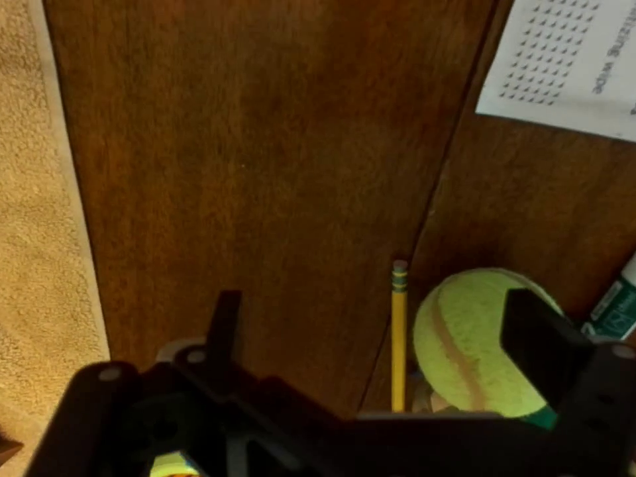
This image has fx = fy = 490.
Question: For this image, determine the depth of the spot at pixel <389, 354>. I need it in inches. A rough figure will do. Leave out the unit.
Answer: 11

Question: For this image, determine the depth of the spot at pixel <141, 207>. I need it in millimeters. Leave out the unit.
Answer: 227

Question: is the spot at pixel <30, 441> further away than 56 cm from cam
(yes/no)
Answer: no

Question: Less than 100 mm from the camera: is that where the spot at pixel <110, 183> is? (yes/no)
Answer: no

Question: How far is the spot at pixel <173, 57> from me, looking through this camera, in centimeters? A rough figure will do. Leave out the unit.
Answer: 19

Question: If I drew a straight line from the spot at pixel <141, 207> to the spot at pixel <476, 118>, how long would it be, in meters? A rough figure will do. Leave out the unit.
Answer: 0.15

